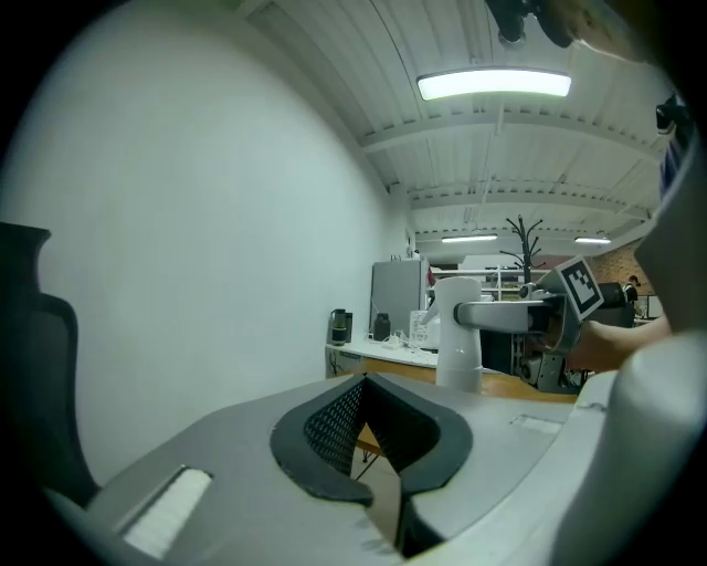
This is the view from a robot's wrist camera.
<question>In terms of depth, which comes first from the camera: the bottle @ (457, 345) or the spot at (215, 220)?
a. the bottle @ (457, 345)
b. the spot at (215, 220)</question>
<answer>a. the bottle @ (457, 345)</answer>
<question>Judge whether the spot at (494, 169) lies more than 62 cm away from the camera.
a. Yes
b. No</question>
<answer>a. Yes</answer>
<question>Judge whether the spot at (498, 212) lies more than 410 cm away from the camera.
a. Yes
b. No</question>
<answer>b. No</answer>
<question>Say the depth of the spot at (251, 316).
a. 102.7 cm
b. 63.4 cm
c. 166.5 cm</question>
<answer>b. 63.4 cm</answer>
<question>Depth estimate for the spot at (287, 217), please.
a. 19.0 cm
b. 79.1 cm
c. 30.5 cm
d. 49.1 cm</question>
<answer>b. 79.1 cm</answer>
